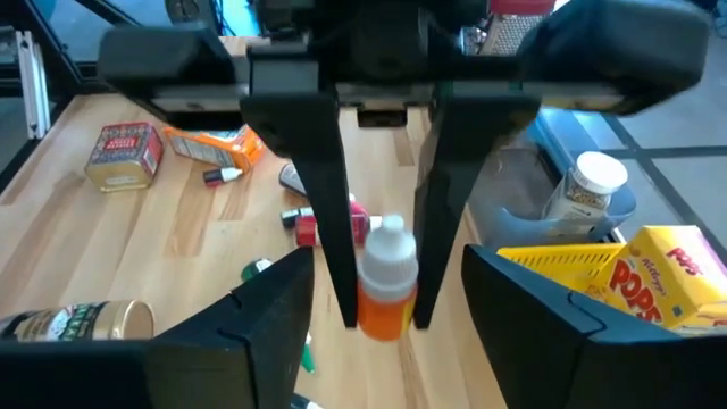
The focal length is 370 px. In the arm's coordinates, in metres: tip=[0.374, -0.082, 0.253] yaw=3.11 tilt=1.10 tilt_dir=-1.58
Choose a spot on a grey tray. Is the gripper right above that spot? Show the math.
Grey tray: at (511, 194)
Where the gripper would land: (396, 264)
Gap right in the image ~ 0.173 m
Gap up in the image ~ 0.268 m
Image right, in the arm's axes = (cos(yaw), sin(yaw)) = (cos(3.11), sin(3.11)) = (-1.000, 0.032)
Image up, in the arm's axes = (-sin(yaw), cos(yaw)) = (-0.032, -1.000)
Move = gap right * image right + gap up * image up = 0.173 * (-1.000, 0.032) + 0.268 * (-0.032, -1.000) = (-0.182, -0.262) m
Target = tip + move = (0.374, -0.082) + (-0.182, -0.262) = (0.192, -0.344) m
Distance to move = sqrt((-0.182)**2 + (-0.262)**2) = 0.319 m
Lined up (within 0.02 m)? 0.319 >= 0.02, so no
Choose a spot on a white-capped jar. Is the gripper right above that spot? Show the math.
White-capped jar: at (592, 186)
Where the gripper would land: (396, 264)
Gap right in the image ~ 0.198 m
Gap up in the image ~ 0.182 m
Image right, in the arm's axes = (cos(yaw), sin(yaw)) = (cos(3.11), sin(3.11)) = (-1.000, 0.032)
Image up, in the arm's axes = (-sin(yaw), cos(yaw)) = (-0.032, -1.000)
Move = gap right * image right + gap up * image up = 0.198 * (-1.000, 0.032) + 0.182 * (-0.032, -1.000) = (-0.204, -0.176) m
Target = tip + move = (0.374, -0.082) + (-0.204, -0.176) = (0.170, -0.258) m
Distance to move = sqrt((-0.204)**2 + (-0.176)**2) = 0.269 m
Lined up (within 0.02 m)? 0.269 >= 0.02, so no
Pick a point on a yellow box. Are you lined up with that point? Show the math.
Yellow box: at (670, 283)
Where the gripper would land: (396, 264)
Gap right in the image ~ 0.209 m
Gap up in the image ~ 0.077 m, after correcting for the viewing angle (in raw pixels, the point is below the landing spot)
Image right, in the arm's axes = (cos(yaw), sin(yaw)) = (cos(3.11), sin(3.11)) = (-1.000, 0.032)
Image up, in the arm's axes = (-sin(yaw), cos(yaw)) = (-0.032, -1.000)
Move = gap right * image right + gap up * image up = 0.209 * (-1.000, 0.032) + 0.077 * (-0.032, -1.000) = (-0.211, -0.070) m
Target = tip + move = (0.374, -0.082) + (-0.211, -0.070) = (0.163, -0.152) m
Distance to move = sqrt((-0.211)**2 + (-0.070)**2) = 0.222 m
Lined up (within 0.02 m)? 0.222 >= 0.02, so no
